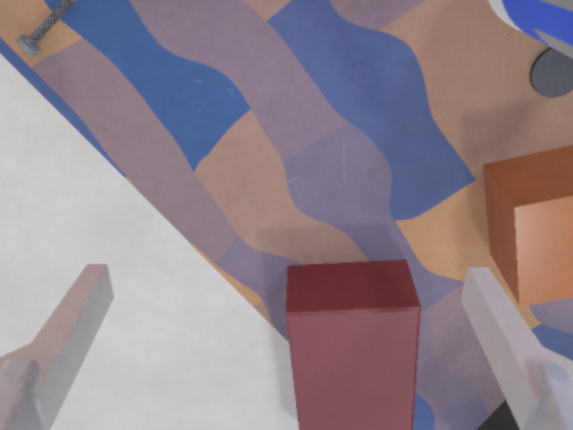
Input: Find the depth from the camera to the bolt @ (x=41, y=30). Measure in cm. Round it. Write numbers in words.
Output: sixteen centimetres
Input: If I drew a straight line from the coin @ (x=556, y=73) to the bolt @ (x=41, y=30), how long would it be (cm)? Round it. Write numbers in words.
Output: eighteen centimetres
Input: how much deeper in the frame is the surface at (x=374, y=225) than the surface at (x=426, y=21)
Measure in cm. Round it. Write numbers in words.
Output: four centimetres
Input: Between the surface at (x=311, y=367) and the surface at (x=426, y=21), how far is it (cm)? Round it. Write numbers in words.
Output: fourteen centimetres
